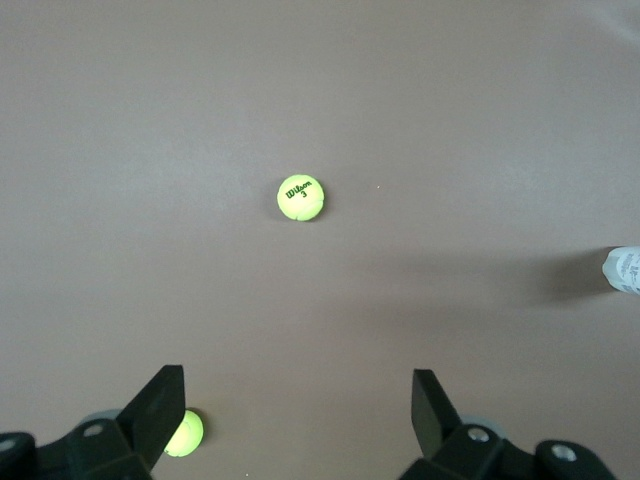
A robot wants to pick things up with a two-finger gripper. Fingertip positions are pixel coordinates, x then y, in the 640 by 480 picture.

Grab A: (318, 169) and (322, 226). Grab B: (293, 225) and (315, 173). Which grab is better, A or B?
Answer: B

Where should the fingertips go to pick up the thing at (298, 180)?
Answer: [[288, 224], [314, 172]]

